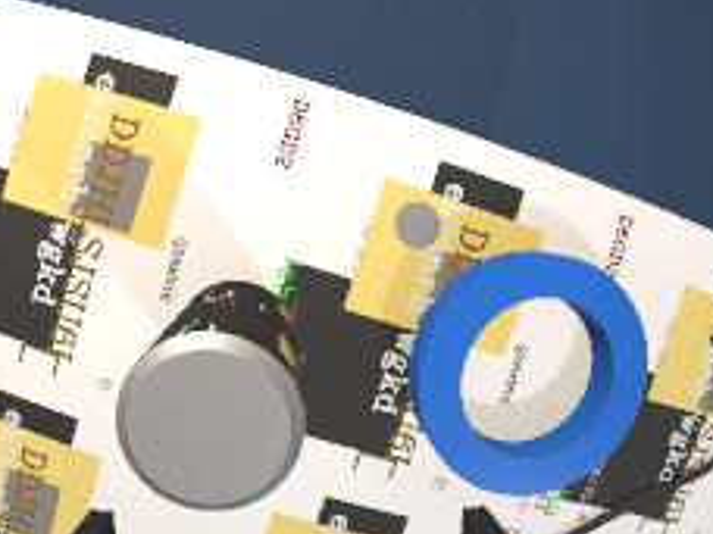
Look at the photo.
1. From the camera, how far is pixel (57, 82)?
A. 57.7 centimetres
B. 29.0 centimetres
B
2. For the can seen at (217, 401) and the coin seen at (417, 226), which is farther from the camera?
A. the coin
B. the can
A
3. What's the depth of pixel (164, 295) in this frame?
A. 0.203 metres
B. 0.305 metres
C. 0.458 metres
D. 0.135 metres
B
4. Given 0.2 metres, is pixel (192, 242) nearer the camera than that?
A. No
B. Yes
A
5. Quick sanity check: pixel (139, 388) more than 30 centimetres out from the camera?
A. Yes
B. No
B
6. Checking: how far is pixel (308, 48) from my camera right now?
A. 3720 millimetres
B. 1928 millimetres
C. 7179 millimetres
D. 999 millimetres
D
